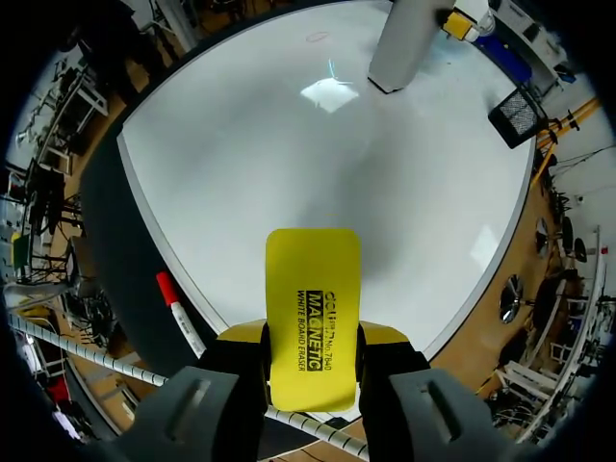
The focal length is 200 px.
Q: Depth estimate for the whiteboard at pixel [290, 155], please.
A: ~19.3 centimeters
Q: Depth estimate for the eraser at pixel [313, 328], please.
A: ~8.9 centimeters
Q: Depth estimate for the spot at [401, 101], please.
A: ~20.1 centimeters
Q: Depth estimate for the spot at [223, 315], please.
A: ~17.6 centimeters
